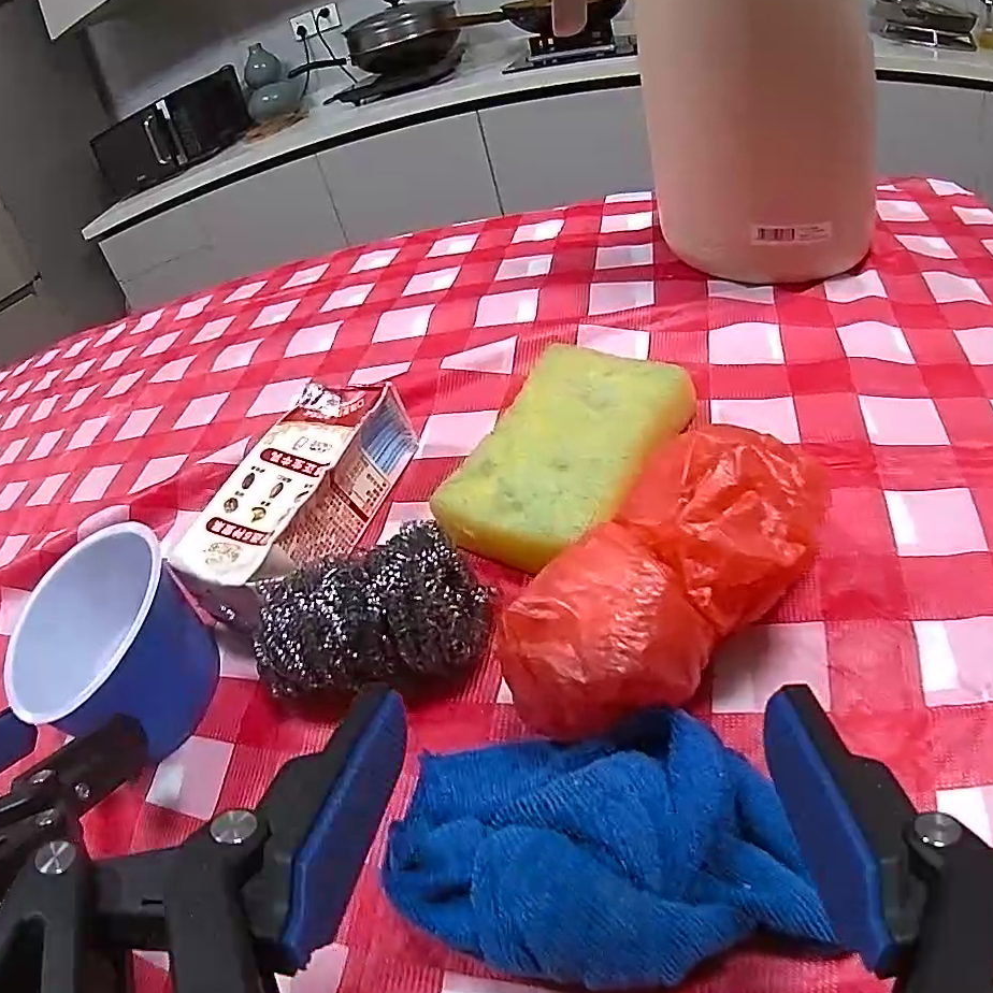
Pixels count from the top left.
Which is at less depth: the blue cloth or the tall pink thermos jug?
Between the blue cloth and the tall pink thermos jug, the one more in the foreground is the blue cloth.

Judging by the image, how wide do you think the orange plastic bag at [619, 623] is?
The width of the orange plastic bag at [619, 623] is 4.0 cm.

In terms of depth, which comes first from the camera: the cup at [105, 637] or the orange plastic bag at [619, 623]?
Of the cup at [105, 637] and the orange plastic bag at [619, 623], the lower depth value goes to the orange plastic bag.

